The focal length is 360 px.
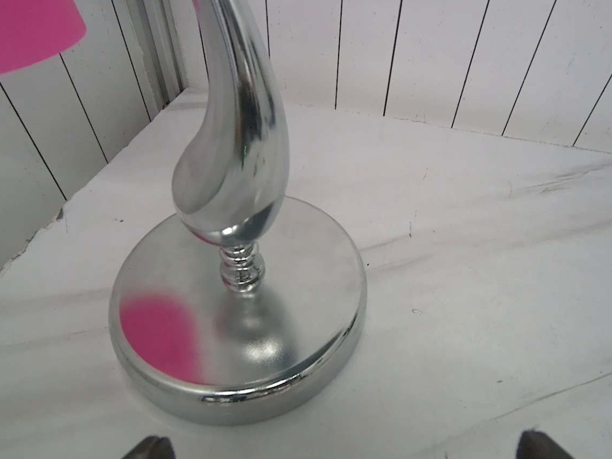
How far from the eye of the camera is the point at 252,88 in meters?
0.14

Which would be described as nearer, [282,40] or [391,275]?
[391,275]

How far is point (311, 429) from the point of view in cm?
17.4

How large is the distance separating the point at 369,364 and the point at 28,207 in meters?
0.29

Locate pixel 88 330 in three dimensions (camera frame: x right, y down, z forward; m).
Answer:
(-0.120, 0.053, 0.208)

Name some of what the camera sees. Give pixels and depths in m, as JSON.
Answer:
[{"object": "chrome stand", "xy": [242, 309], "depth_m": 0.198}]

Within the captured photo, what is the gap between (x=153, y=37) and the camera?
392 mm

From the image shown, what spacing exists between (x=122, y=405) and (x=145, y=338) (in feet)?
0.10

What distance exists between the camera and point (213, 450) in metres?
0.17

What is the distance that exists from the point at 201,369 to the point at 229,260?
0.169ft

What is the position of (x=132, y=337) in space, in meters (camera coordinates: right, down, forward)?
(-0.085, 0.050, 0.182)

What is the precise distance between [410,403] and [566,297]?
13.4 cm

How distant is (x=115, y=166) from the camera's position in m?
0.32

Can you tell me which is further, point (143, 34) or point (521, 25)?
point (143, 34)

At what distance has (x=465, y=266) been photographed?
245mm

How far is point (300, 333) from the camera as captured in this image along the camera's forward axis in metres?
0.19

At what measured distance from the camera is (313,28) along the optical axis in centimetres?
36.5

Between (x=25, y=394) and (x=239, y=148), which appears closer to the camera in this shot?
(x=239, y=148)
